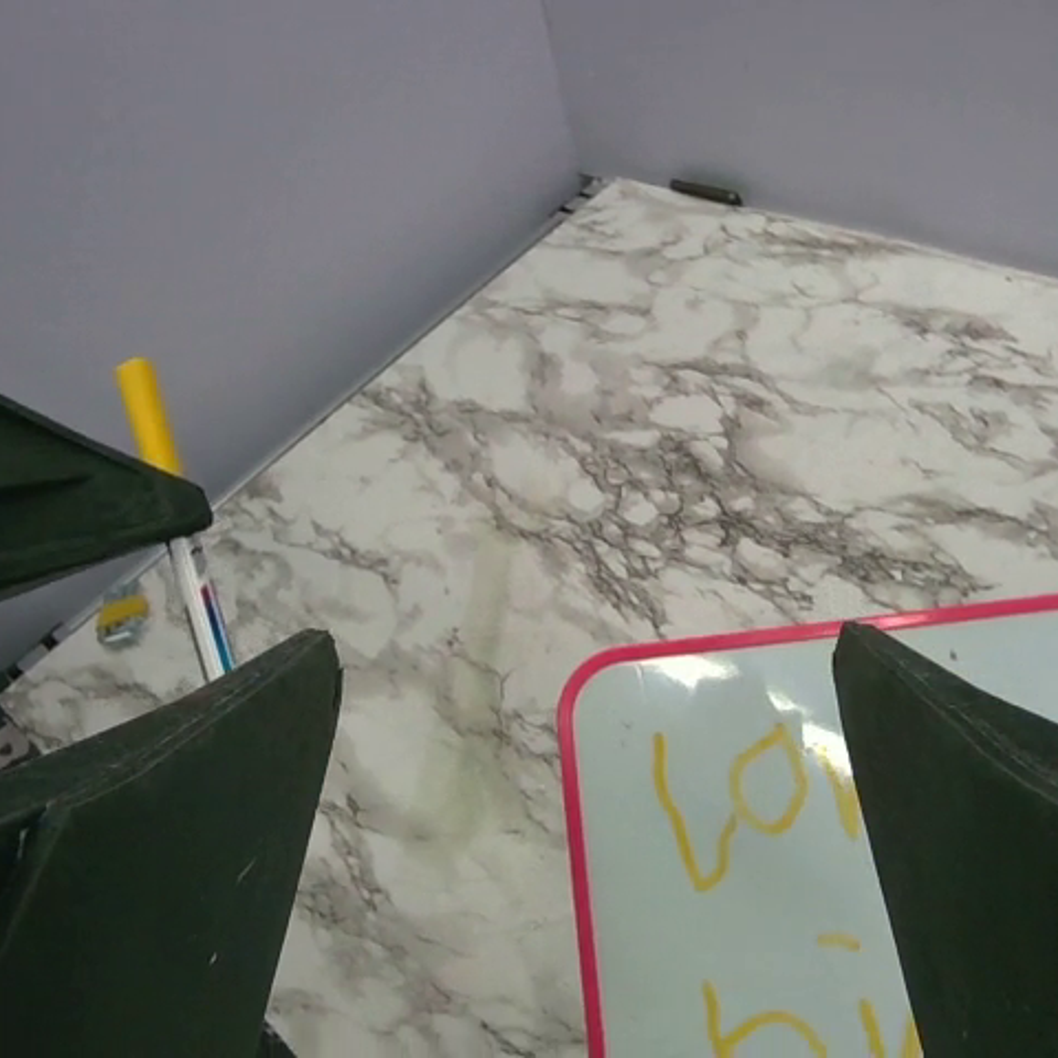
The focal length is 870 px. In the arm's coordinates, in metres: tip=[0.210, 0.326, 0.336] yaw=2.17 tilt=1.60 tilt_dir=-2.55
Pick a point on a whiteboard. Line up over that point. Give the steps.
Whiteboard: at (730, 904)
Where the gripper would land: (705, 968)
Offset right in the image: about 0.010 m
Offset up in the image: about 0.017 m
Image right, in the arm's axes = (cos(yaw), sin(yaw)) = (cos(2.17), sin(2.17)) = (-0.564, 0.826)
Image up, in the arm's axes = (-sin(yaw), cos(yaw)) = (-0.826, -0.564)
Move = offset right * image right + offset up * image up = 0.010 * (-0.564, 0.826) + 0.017 * (-0.826, -0.564) = (-0.020, -0.001) m
Target = tip + move = (0.210, 0.326) + (-0.020, -0.001) = (0.190, 0.325) m
Distance to move = sqrt((-0.020)^2 + (-0.001)^2) = 0.02002 m
Lined up already (within 0.02 m)? 0.02002 >= 0.02, so no
